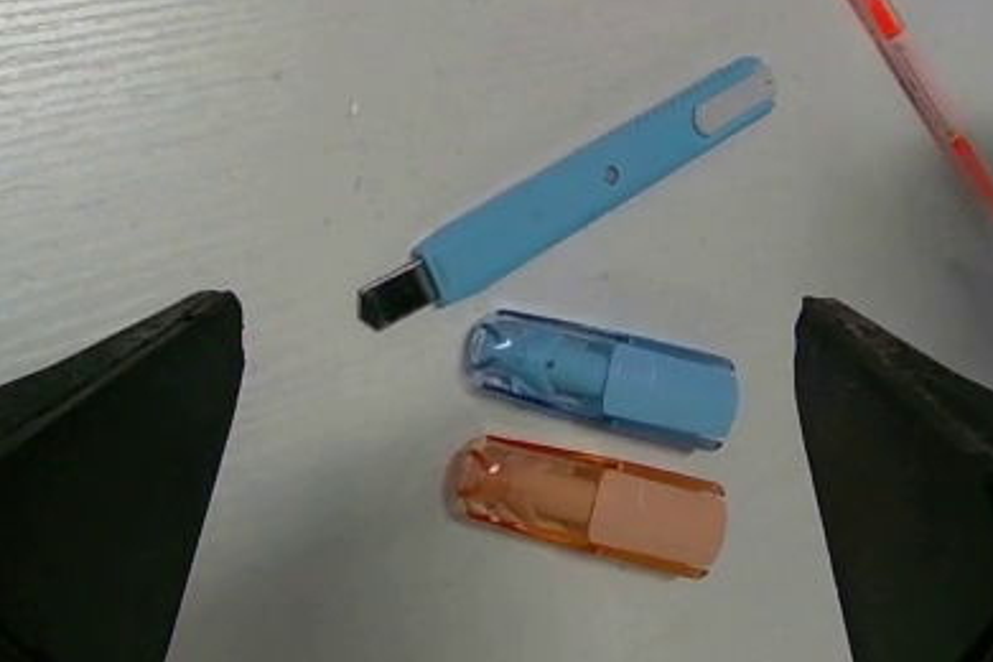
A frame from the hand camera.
What's the minimum gripper opening that fits around the blue pen near column 574, row 192?
Answer:
1.9 centimetres.
The blue pen near column 574, row 192 is how far from the camera?
Answer:
25.9 centimetres.
